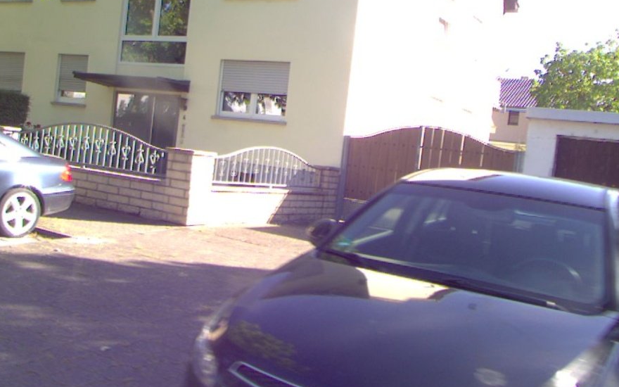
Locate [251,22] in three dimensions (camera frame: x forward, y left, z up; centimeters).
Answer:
(1608, 136, 383)

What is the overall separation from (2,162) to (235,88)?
27.3 ft

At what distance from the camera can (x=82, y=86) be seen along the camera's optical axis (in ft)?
62.5

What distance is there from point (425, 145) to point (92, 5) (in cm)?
1037

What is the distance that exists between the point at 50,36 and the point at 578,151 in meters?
14.5

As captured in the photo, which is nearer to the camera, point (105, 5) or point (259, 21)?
point (259, 21)

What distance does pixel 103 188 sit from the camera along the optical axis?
1162cm

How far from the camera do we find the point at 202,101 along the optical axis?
1676cm

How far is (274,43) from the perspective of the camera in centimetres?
1573

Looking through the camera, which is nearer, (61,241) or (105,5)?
(61,241)

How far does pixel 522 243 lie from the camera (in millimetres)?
5195

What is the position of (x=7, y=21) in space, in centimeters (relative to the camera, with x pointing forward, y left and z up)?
(2051, 905, 494)

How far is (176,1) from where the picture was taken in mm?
19159

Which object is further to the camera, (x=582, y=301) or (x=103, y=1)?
(x=103, y=1)

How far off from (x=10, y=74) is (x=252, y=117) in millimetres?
8944

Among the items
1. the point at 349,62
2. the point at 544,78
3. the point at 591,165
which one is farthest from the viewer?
the point at 544,78

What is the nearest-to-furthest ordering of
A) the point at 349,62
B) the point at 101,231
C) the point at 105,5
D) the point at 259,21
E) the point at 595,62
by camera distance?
the point at 101,231 → the point at 349,62 → the point at 259,21 → the point at 105,5 → the point at 595,62

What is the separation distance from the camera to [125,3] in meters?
18.2

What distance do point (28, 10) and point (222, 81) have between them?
24.6 ft

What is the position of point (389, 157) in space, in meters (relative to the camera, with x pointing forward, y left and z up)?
(14.38, -1.65, 0.73)

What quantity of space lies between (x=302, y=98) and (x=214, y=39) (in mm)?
2870

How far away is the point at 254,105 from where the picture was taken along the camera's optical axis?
16.2 m

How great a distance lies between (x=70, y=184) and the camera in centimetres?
959
